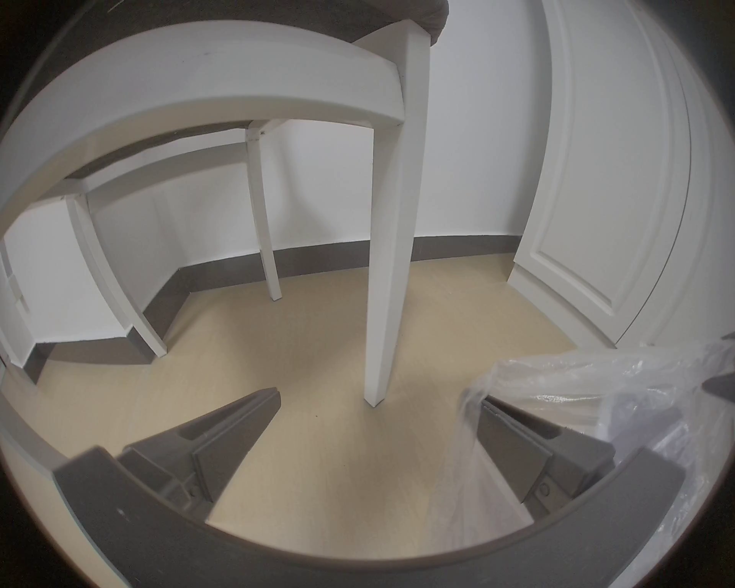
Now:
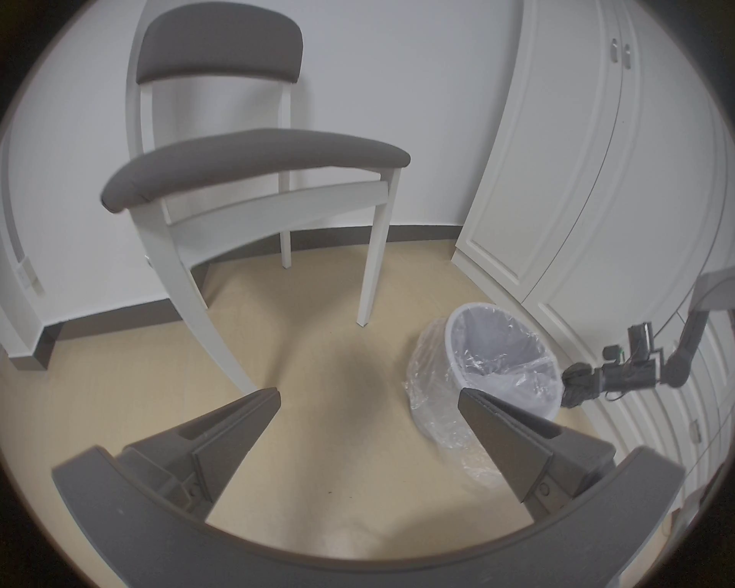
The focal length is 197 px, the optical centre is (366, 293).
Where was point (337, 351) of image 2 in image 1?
[322, 454]
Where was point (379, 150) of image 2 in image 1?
out of view
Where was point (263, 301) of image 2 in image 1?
[230, 349]
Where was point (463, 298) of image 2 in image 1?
[531, 336]
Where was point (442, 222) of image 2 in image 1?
[491, 231]
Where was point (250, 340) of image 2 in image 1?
[198, 410]
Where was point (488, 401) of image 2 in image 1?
on the gripper
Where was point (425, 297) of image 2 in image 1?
[479, 343]
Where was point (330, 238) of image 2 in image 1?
[338, 257]
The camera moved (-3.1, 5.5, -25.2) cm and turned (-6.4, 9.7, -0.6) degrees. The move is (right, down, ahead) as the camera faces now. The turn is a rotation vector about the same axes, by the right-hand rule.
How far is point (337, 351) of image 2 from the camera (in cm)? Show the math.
In image 1: (322, 454)
Lens distortion: too large to triangulate
Depth by eye ≈ 49.3 cm
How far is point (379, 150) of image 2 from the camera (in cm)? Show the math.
In image 1: out of view, so can't triangulate
Depth by eye ≈ 22.0 cm
